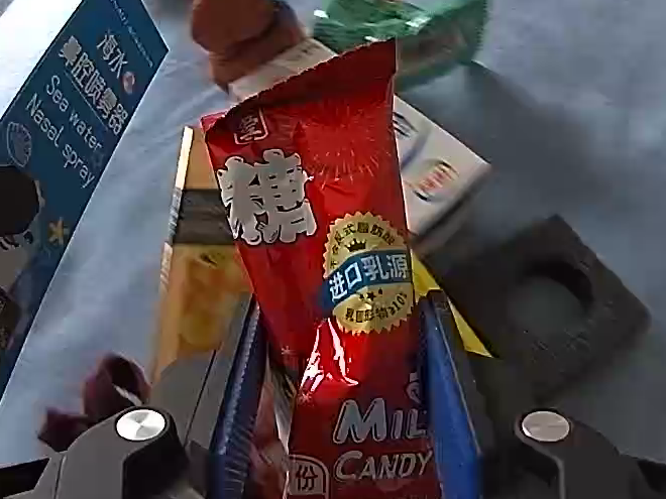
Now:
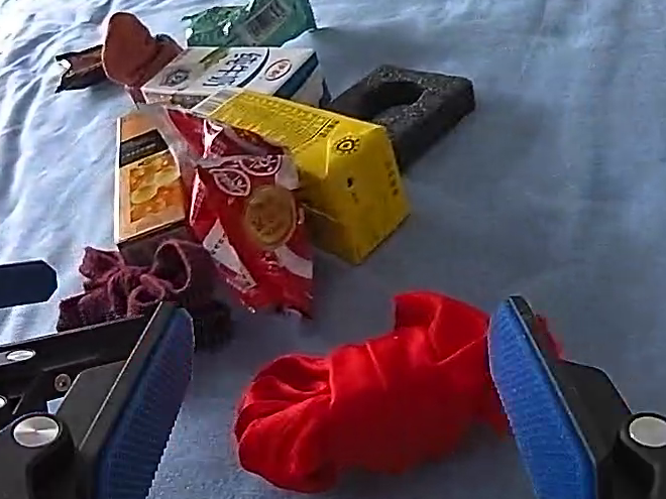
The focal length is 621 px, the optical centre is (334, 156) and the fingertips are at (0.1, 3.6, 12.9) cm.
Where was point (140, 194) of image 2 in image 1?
[197, 326]
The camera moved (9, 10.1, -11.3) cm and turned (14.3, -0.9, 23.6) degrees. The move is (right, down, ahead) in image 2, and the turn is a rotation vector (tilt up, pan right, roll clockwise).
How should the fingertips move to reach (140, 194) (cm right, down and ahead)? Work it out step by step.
In image 1: (197, 326)
Lens distortion: small
Without the rotation = (197, 326) rotated by (-14.3, 0.9, -23.6) degrees = (314, 550)
Parallax in y = 550 - 194 = 356 px
Pixels from centre = 550 - 156 = 394 px
Depth = (focal length × move down - pixels from centre × move ahead) / parallax = (621 × 10.1 - 394 × (-11.3)) / 356 = (6272.1 - (-4452.2)) / 356 = 10724.3 / 356 = 30.1 cm
Right of the camera ≈ -9.8 cm
Down from the camera ≈ 1.9 cm
From the fingertips = (right, down, depth) - fingertips = (-9.8, 1.9, 30.1) - (0.1, 3.6, 12.9) = (-9.9, -1.7, 17.2) cm
Would closing now pinch that exact spot? no
